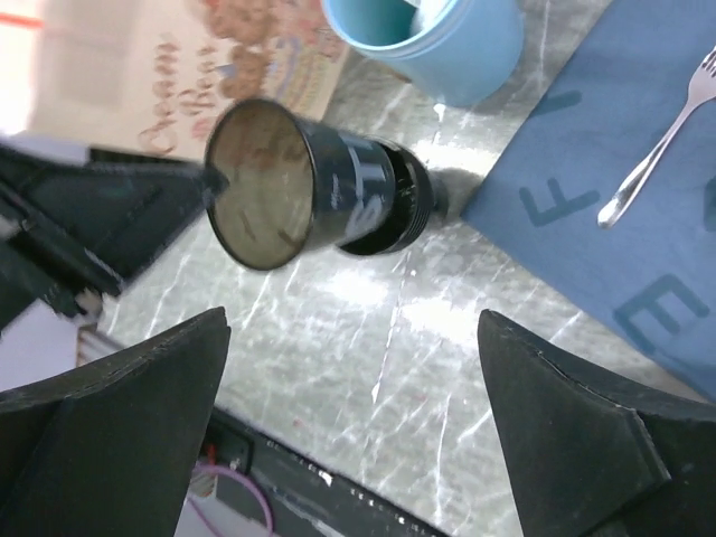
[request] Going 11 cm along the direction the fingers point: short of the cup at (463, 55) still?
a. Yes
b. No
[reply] a. Yes
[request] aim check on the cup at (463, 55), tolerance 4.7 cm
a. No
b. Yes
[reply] a. No
